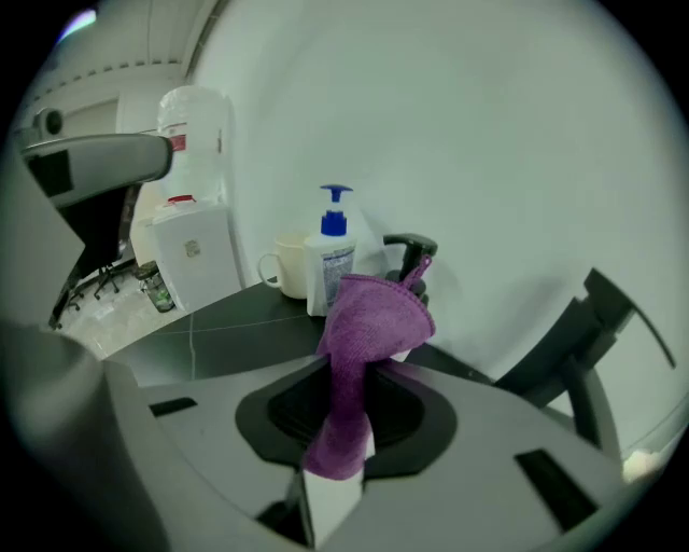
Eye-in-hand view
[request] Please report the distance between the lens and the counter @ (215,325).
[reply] About 7.9 inches.
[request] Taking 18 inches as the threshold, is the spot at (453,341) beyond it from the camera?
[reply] No.
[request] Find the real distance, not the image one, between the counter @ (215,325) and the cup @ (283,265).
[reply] About 5.5 inches.
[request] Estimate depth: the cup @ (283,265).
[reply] About 8.9 inches.
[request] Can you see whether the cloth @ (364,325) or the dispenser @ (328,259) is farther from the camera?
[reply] The dispenser.
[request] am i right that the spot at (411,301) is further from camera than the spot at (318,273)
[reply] No.
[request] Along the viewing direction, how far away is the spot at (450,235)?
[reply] About 6.1 inches.
